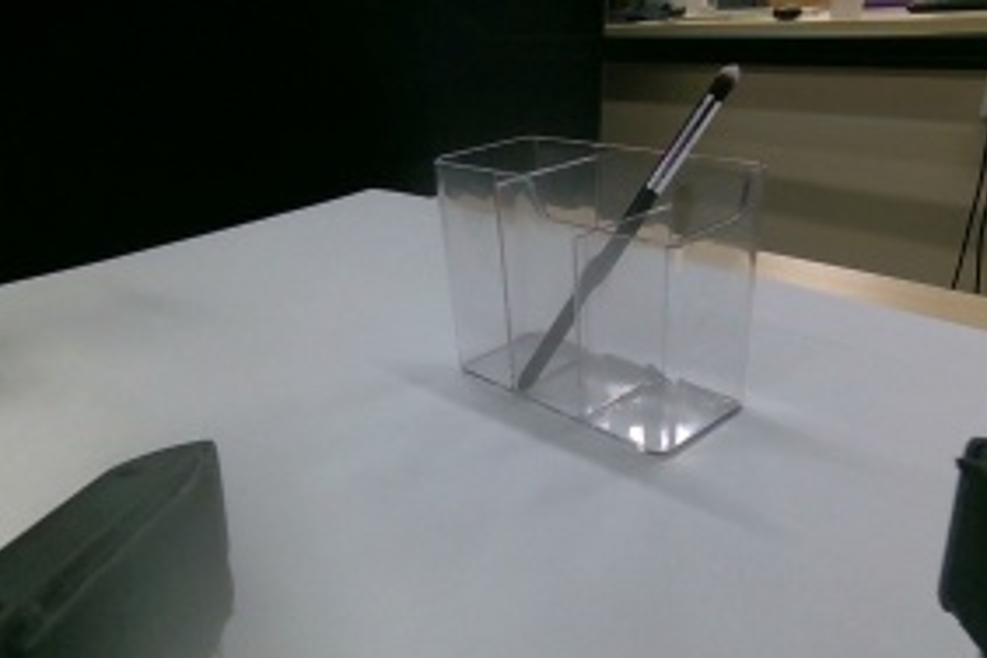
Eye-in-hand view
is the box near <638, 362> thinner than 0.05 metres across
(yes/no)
no
